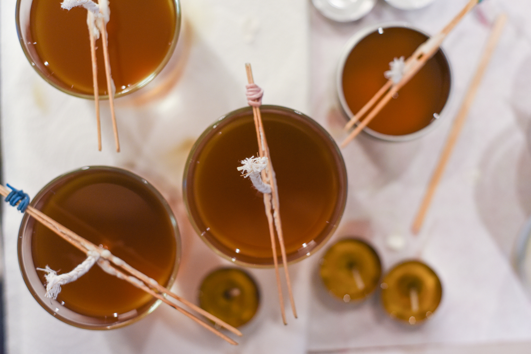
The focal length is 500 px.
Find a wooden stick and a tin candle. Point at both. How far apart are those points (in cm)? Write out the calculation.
Wooden stick: pixel (266, 197), depth ≈ 24.3 cm
Tin candle: pixel (371, 78), depth ≈ 28.8 cm
Offset across the image ≈ 9.0 cm
Depth offset = 28.8 − 24.3 = 4.5 cm
Straight-line distance = √(offset across the image² + depth offset²) = √(9.0² + 4.5²) = 10.1 cm
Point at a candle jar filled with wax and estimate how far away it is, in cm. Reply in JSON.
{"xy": [245, 204], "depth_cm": 25.7}
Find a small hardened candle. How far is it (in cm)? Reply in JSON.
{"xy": [411, 292], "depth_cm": 30.5}
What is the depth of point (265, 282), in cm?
29.2
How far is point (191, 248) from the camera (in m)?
0.285
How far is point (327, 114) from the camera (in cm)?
30.3
